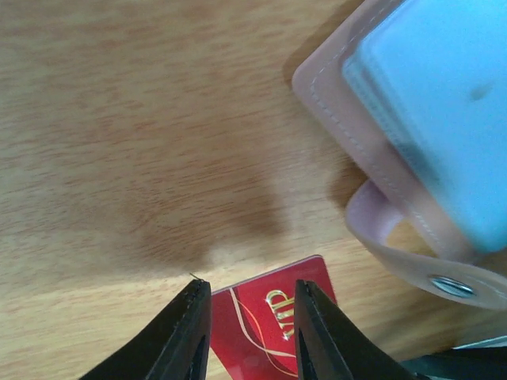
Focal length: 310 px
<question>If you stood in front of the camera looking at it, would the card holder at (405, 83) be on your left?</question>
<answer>Yes</answer>
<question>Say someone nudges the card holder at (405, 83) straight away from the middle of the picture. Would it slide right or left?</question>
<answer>Right</answer>
